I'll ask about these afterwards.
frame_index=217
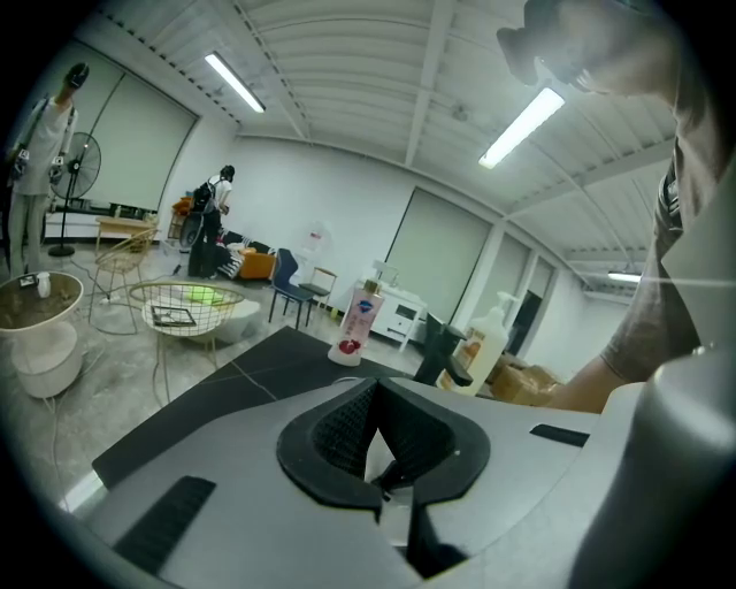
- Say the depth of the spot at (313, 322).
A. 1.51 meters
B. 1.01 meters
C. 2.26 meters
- C. 2.26 meters
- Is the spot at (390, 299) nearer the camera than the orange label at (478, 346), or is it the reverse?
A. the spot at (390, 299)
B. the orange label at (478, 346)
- B. the orange label at (478, 346)
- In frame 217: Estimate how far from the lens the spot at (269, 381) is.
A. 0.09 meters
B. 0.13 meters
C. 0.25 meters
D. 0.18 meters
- C. 0.25 meters
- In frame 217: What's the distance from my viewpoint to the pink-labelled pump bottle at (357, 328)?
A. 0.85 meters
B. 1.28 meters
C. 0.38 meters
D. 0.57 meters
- C. 0.38 meters
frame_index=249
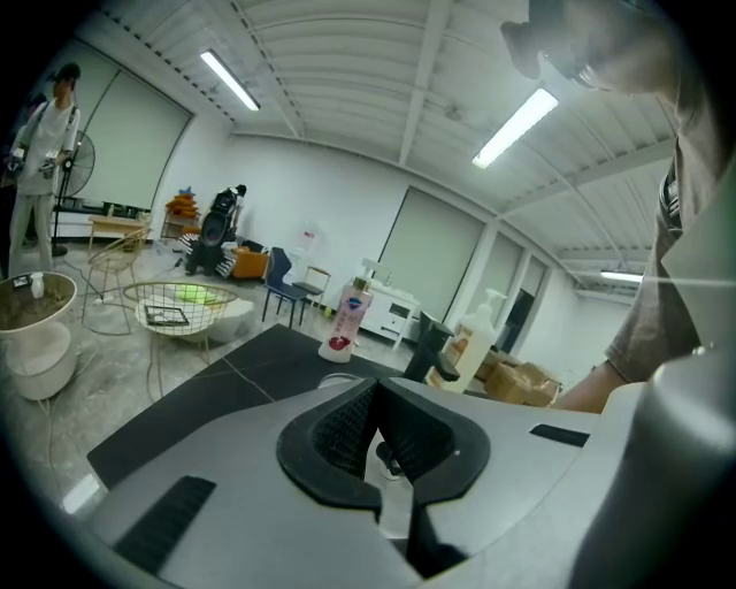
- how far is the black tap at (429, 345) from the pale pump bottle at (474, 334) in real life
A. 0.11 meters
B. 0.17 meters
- A. 0.11 meters
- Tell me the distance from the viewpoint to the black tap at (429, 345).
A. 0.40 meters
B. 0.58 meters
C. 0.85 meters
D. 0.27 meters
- A. 0.40 meters
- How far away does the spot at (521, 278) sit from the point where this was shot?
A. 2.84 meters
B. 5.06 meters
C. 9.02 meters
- A. 2.84 meters
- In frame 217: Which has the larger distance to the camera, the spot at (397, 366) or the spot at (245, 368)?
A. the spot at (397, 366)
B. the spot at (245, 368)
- A. the spot at (397, 366)
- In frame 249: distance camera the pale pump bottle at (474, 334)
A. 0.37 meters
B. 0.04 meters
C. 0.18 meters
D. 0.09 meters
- A. 0.37 meters
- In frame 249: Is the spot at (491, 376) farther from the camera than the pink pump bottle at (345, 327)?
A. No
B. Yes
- B. Yes
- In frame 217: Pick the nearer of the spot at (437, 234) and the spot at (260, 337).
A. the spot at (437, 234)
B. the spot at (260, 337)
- B. the spot at (260, 337)
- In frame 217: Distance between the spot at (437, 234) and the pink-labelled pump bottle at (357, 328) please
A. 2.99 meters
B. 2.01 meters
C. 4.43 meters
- A. 2.99 meters
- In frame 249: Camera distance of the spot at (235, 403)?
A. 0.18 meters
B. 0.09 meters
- A. 0.18 meters
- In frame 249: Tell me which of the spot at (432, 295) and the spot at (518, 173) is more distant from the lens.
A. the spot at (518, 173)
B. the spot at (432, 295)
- B. the spot at (432, 295)
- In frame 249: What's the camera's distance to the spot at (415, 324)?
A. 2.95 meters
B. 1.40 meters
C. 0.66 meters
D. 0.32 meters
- A. 2.95 meters
